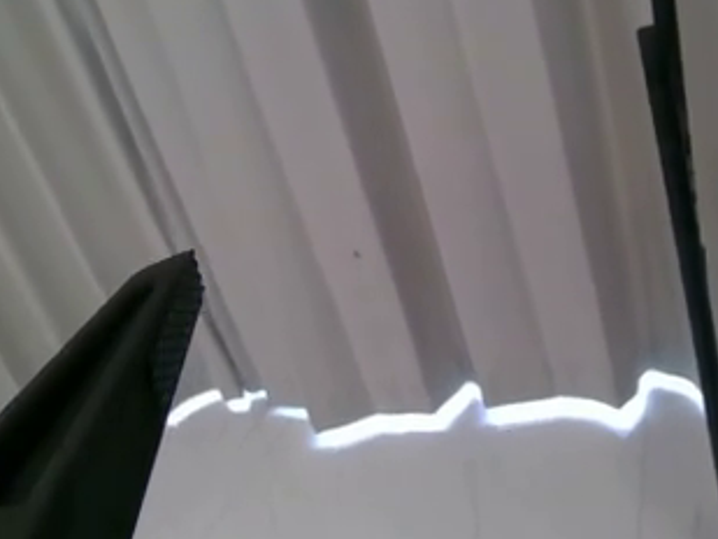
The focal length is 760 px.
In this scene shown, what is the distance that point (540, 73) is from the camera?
1.156m

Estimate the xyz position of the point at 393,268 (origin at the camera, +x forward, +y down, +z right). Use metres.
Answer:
(1.389, 0.000, 0.069)

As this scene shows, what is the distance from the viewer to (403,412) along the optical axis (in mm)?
1499

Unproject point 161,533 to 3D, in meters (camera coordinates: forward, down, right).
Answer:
(1.449, 0.500, -0.367)

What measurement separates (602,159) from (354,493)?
728 millimetres

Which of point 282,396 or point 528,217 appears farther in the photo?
point 282,396

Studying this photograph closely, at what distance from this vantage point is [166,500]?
1.529m

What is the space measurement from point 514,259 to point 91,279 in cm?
96.6

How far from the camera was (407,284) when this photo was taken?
4.609 feet

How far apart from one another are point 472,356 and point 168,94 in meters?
0.739

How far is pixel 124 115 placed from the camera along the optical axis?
60.46 inches

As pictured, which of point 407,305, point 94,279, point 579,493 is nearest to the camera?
point 579,493

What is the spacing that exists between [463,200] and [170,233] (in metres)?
0.658

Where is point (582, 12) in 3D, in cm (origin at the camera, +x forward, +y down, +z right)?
(113.1, -38.7, 34.0)

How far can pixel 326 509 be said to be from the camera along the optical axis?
1341 millimetres

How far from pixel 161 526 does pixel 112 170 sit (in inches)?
28.22

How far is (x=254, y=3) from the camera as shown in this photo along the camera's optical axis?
4.091 ft

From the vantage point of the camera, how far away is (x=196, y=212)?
4.998 feet

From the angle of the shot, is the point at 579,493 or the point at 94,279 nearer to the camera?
the point at 579,493

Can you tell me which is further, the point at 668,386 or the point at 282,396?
the point at 282,396

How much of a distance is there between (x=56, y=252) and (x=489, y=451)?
41.44 inches

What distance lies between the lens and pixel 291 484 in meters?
1.440

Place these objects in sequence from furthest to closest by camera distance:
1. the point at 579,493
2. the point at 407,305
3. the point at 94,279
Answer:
the point at 94,279 → the point at 407,305 → the point at 579,493
